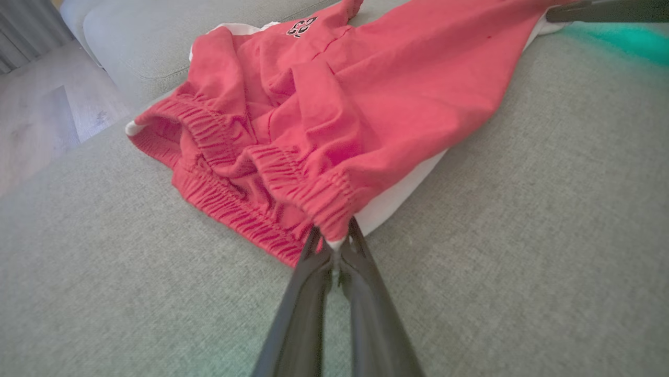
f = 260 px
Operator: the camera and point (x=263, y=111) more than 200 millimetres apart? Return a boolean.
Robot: false
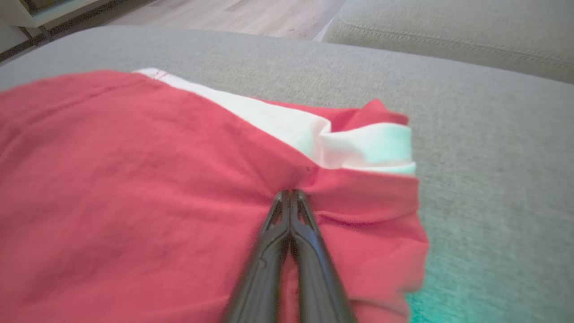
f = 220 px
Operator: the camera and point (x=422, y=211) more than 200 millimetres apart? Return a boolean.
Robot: false
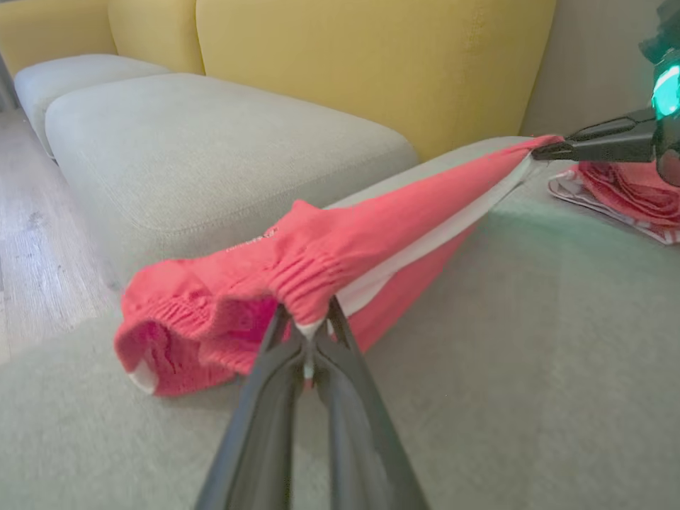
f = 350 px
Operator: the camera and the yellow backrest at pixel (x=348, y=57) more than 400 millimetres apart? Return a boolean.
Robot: true
